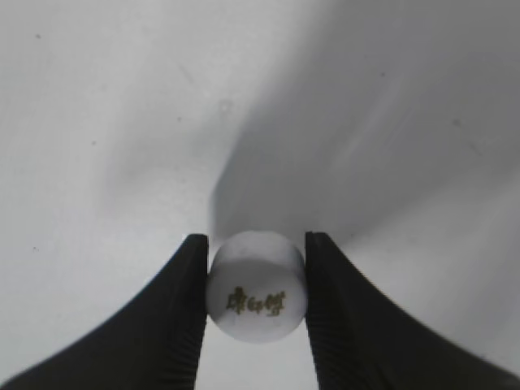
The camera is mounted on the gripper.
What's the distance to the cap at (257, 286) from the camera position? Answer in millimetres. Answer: Somewhere near 104 millimetres.
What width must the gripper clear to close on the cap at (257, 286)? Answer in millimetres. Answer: That'd be about 26 millimetres.
